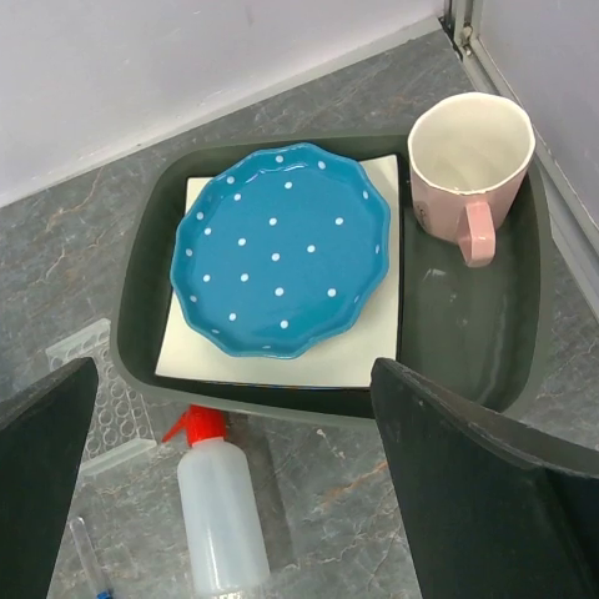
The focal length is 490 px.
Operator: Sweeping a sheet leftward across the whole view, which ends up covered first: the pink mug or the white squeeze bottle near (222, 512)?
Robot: the pink mug
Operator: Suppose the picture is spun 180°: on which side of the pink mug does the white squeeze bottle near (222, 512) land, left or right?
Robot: right
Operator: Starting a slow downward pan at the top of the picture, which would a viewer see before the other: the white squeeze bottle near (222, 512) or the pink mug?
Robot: the pink mug
